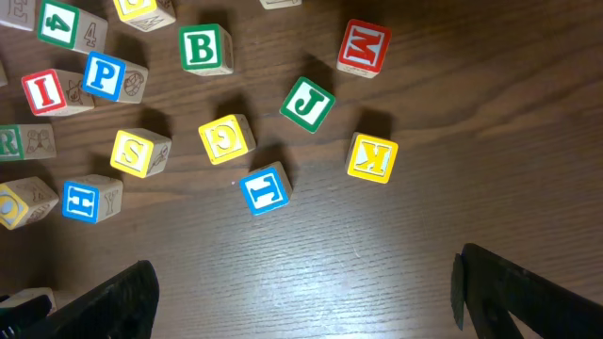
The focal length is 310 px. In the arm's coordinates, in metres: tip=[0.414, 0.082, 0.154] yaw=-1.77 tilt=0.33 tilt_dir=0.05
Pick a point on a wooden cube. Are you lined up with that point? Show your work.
Wooden cube: at (141, 149)
Spot straight below the gripper: (316, 189)
Offset right in the image ≈ -0.131 m
Offset up in the image ≈ 0.034 m
Image right, in the arm's axes = (cos(yaw), sin(yaw)) = (cos(-1.77), sin(-1.77)) = (-0.198, -0.980)
Image up, in the arm's axes = (-sin(yaw), cos(yaw)) = (0.980, -0.198)
Move = offset right × image right + offset up × image up = -0.131 × (-0.198, -0.980) + 0.034 × (0.980, -0.198) = (0.059, 0.122) m
New position = tip + move = (0.414, 0.082) + (0.059, 0.122) = (0.473, 0.204) m
Length of the move = √(0.059² + 0.122²) = 0.136 m
Lined up (within 0.02 m)? 0.136 ≥ 0.02, so no
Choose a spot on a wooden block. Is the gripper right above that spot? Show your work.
Wooden block: at (28, 198)
Spot straight below the gripper: (316, 189)
Offset right in the image ≈ -0.238 m
Offset up in the image ≈ -0.008 m
Image right, in the arm's axes = (cos(yaw), sin(yaw)) = (cos(-1.77), sin(-1.77)) = (-0.198, -0.980)
Image up, in the arm's axes = (-sin(yaw), cos(yaw)) = (0.980, -0.198)
Move = offset right × image right + offset up × image up = -0.238 × (-0.198, -0.980) + (-0.008) × (0.980, -0.198) = (0.039, 0.235) m
New position = tip + move = (0.414, 0.082) + (0.039, 0.235) = (0.453, 0.317) m
Length of the move = √(0.039² + 0.235²) = 0.238 m
Lined up (within 0.02 m)? 0.238 ≥ 0.02, so no
